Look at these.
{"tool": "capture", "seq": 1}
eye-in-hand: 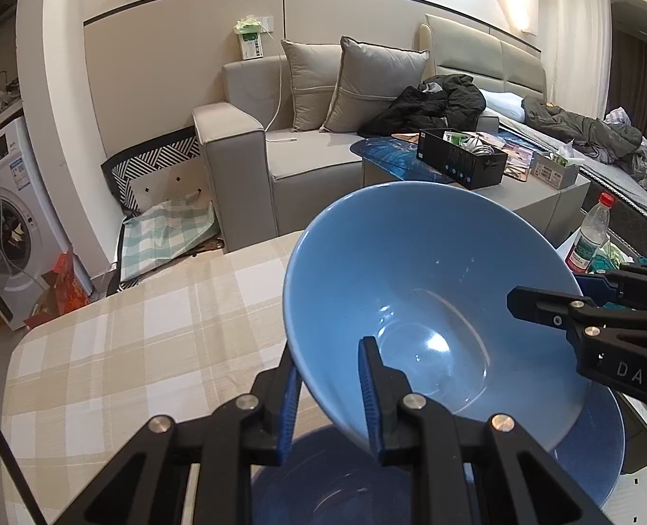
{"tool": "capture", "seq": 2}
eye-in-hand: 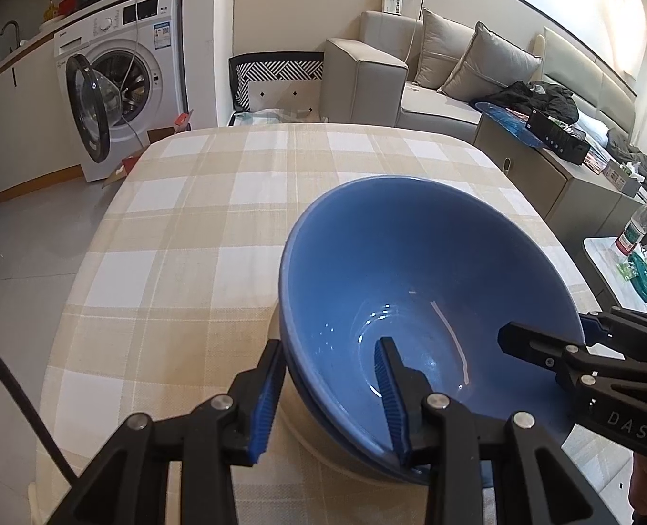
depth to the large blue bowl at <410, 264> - 0.19 m
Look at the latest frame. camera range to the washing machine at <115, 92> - 0.73 m
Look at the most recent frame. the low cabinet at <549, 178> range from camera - 0.57 m
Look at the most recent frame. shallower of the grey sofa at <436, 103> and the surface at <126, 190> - the surface at <126, 190>
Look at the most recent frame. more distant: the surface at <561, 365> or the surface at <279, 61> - the surface at <279, 61>
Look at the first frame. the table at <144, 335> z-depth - 0.34 m
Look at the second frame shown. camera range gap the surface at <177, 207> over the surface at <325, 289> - 0.19 m
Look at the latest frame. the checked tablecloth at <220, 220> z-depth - 0.33 m
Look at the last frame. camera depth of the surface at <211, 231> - 0.32 m
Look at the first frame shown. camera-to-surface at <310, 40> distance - 1.27 m
